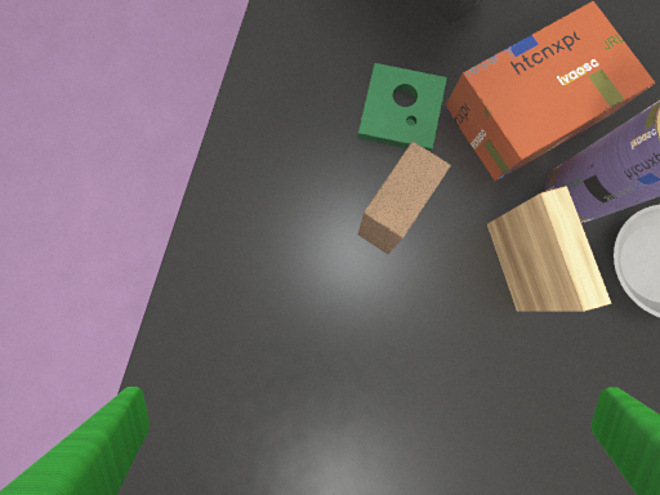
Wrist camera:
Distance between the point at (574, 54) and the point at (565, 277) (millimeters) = 181
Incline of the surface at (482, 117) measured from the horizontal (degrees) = 90
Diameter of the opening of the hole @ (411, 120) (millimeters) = 9
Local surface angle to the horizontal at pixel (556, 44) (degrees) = 0
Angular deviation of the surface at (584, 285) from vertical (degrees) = 89
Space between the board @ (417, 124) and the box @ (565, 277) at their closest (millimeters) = 78
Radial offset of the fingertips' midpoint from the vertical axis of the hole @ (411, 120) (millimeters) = 193
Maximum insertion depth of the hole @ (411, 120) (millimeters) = 7
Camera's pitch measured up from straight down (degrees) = 9
